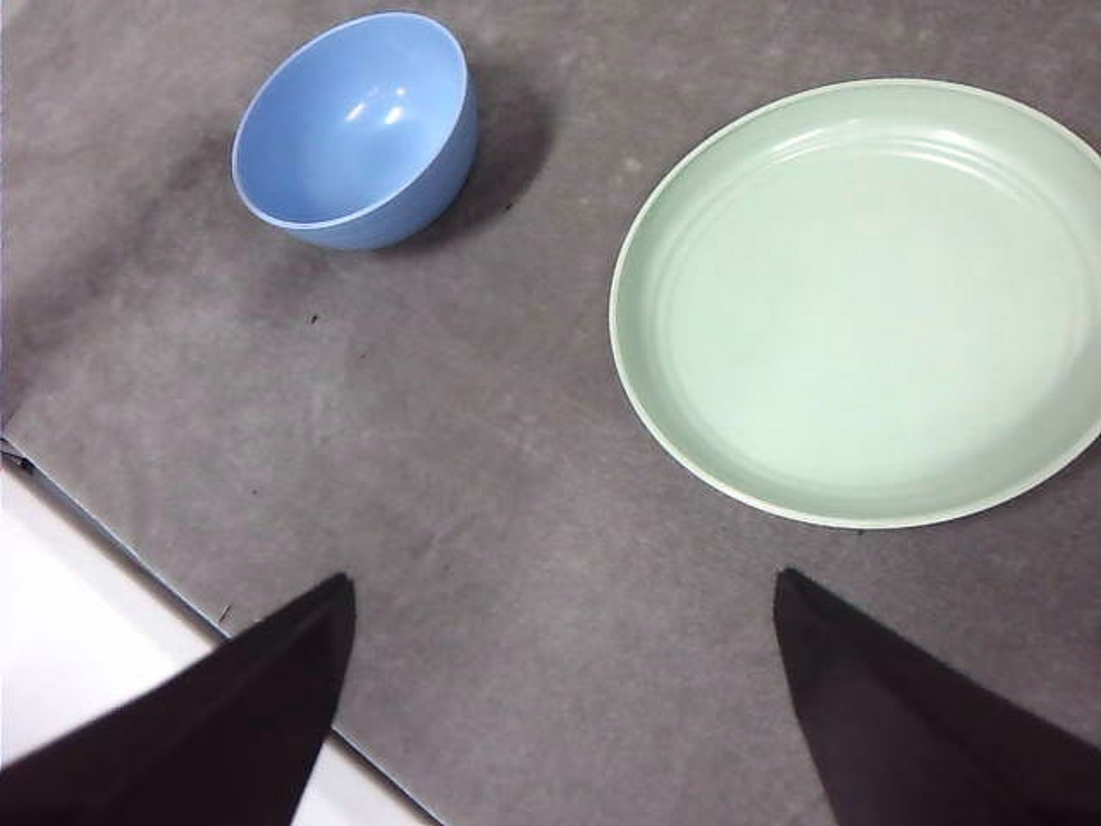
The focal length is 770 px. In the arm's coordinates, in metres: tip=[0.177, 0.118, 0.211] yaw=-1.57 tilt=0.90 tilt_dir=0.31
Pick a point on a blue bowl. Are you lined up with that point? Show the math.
Blue bowl: at (356, 136)
Going straight down, the gripper lands at: (748, 719)
Offset right in the image ≈ -0.191 m
Offset up in the image ≈ 0.319 m
Image right, in the arm's axes = (cos(yaw), sin(yaw)) = (cos(-1.57), sin(-1.57)) = (0.001, -1.000)
Image up, in the arm's axes = (-sin(yaw), cos(yaw)) = (1.000, 0.001)
Move = offset right · image right + offset up · image up = -0.191 · (0.001, -1.000) + 0.319 · (1.000, 0.001) = (0.319, 0.191) m
Goal = tip + move = (0.177, 0.118) + (0.319, 0.191) = (0.496, 0.309) m
Length of the move = √(0.319² + 0.191²) = 0.372 m
Lined up (within 0.02 m)? 0.372 ≥ 0.02, so no
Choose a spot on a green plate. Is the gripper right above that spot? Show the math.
Green plate: at (857, 310)
Going straight down, the gripper lands at: (748, 719)
Offset right in the image ≈ 0.062 m
Offset up in the image ≈ 0.159 m
Image right, in the arm's axes = (cos(yaw), sin(yaw)) = (cos(-1.57), sin(-1.57)) = (0.001, -1.000)
Image up, in the arm's axes = (-sin(yaw), cos(yaw)) = (1.000, 0.001)
Move = offset right · image right + offset up · image up = 0.062 · (0.001, -1.000) + 0.159 · (1.000, 0.001) = (0.159, -0.062) m
Goal = tip + move = (0.177, 0.118) + (0.159, -0.062) = (0.336, 0.056) m
Length of the move = √(0.159² + (-0.062)²) = 0.171 m
Lined up (within 0.02 m)? 0.171 ≥ 0.02, so no
